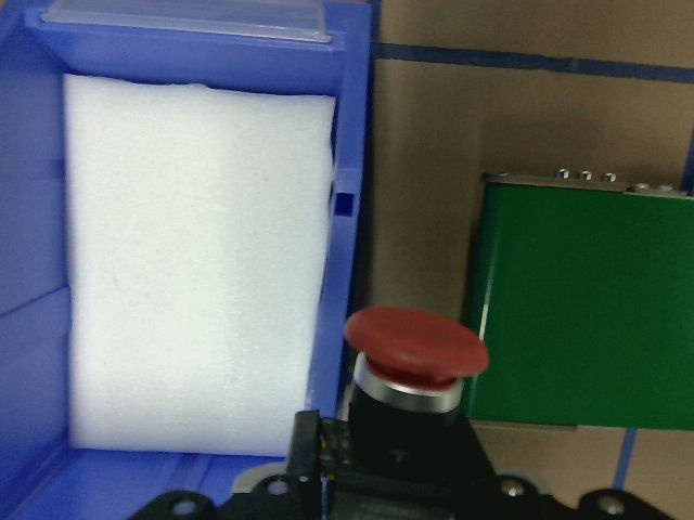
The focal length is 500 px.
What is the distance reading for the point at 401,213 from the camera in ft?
1.176

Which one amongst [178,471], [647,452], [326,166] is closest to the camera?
[326,166]

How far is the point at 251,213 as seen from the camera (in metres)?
0.339

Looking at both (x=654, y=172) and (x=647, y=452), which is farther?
(x=647, y=452)

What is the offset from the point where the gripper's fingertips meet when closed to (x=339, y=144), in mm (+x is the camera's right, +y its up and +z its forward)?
(-18, 115, 85)

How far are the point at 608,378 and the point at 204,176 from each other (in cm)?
29.3

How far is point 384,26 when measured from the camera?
1.095ft

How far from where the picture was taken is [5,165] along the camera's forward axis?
0.972 ft

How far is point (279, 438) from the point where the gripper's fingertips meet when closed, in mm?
224

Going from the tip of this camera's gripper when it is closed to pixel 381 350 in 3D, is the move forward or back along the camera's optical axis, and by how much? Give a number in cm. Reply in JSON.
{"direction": "back", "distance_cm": 1.9}

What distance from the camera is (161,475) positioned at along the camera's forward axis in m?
0.350

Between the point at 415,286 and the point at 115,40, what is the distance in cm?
24.8

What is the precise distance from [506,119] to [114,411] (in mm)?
352

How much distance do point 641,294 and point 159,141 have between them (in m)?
0.321

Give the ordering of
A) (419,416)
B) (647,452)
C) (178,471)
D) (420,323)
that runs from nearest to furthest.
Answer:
(419,416) < (420,323) < (178,471) < (647,452)

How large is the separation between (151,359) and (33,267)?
0.098 m

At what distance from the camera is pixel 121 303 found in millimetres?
353

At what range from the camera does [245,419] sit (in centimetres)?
36.7

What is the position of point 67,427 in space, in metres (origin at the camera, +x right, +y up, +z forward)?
(-0.211, -0.125, 0.372)

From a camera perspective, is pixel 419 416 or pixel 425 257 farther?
pixel 425 257

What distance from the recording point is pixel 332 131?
1.093 ft

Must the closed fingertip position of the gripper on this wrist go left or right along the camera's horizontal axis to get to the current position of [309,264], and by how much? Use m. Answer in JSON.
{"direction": "left", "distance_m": 0.041}

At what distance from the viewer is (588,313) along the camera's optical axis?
0.310m

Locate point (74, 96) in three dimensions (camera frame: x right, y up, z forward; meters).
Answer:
(-0.179, 0.105, 0.323)

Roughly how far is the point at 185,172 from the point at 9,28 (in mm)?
122

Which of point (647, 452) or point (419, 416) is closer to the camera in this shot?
point (419, 416)

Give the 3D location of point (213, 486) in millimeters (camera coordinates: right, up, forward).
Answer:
(-94, -154, 338)
